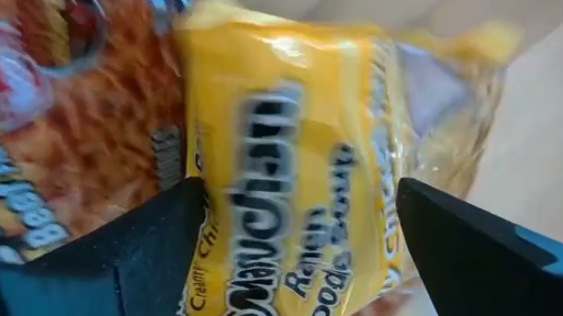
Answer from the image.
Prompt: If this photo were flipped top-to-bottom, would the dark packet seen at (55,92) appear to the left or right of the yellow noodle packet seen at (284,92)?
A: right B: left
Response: B: left

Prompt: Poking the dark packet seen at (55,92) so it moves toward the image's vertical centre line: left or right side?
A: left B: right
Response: A: left

